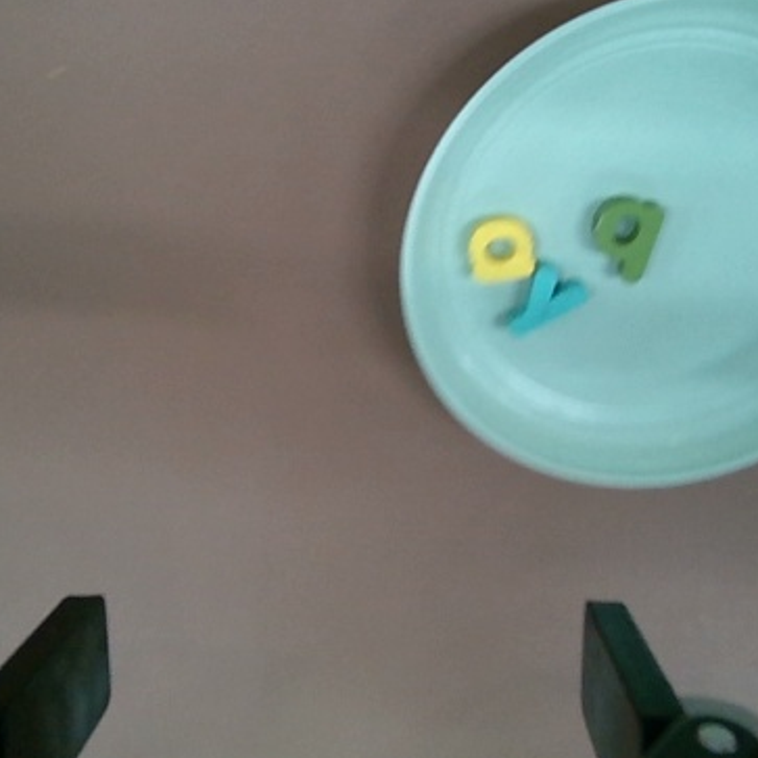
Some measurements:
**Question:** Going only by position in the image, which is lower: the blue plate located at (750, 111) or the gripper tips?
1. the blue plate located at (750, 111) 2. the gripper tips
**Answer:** 2. the gripper tips

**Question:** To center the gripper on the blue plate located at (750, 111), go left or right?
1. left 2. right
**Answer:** 2. right

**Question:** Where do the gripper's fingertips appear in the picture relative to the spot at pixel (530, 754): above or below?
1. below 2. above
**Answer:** 2. above

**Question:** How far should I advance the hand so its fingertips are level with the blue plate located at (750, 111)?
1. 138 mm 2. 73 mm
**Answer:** 1. 138 mm

